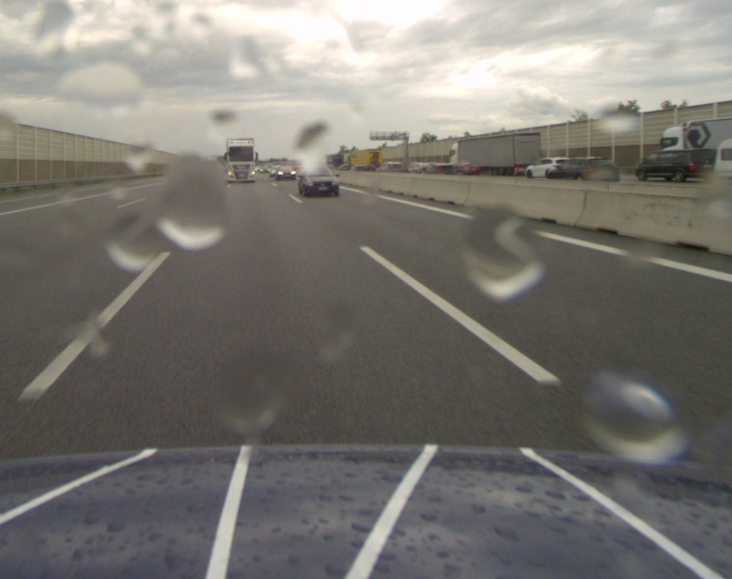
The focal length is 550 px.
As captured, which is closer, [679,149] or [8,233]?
[8,233]

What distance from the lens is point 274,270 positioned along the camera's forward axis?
8.38 metres

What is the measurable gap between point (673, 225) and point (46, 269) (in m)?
10.4

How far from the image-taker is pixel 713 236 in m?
9.51

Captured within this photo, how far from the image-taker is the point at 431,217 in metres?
15.9

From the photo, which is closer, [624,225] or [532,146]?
[624,225]

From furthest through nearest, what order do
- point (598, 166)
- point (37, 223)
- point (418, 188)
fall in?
point (598, 166)
point (418, 188)
point (37, 223)

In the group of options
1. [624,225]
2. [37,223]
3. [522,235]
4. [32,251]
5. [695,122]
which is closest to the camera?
[32,251]

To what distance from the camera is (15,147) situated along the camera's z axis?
38615 millimetres

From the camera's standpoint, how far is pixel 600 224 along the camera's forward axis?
39.2 ft

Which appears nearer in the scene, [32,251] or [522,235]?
[32,251]

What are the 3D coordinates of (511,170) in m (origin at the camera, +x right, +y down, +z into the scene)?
(13.49, -11.84, 56.07)

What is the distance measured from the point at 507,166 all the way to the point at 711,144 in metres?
16.9

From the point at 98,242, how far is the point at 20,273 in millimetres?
3324

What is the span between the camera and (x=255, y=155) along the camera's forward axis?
48.7m

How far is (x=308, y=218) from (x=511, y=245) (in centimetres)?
680

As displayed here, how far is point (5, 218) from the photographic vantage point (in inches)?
658

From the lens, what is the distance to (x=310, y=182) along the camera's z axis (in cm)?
2706

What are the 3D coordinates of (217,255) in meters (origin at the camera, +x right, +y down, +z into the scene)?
(-2.74, -0.59, 9.75)

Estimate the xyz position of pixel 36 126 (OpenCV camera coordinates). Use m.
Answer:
(-29.44, -13.95, 42.29)

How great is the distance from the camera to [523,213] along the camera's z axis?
14.8m

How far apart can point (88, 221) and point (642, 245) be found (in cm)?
1406

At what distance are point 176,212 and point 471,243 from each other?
36.2 feet
